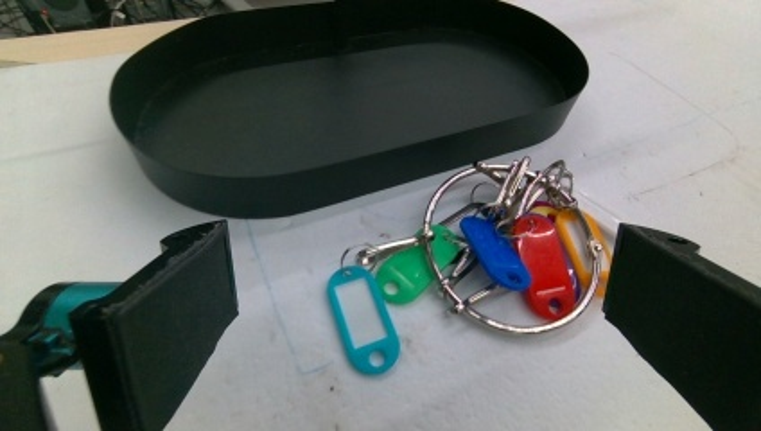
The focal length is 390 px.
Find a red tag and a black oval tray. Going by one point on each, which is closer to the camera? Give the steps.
Red tag: pixel (550, 295), depth ≈ 17.6 cm
Black oval tray: pixel (289, 108), depth ≈ 25.2 cm
Compare the depths: 17.6 < 25.2
Answer: red tag
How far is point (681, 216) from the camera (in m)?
0.224
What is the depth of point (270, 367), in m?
0.154
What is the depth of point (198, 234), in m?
0.084
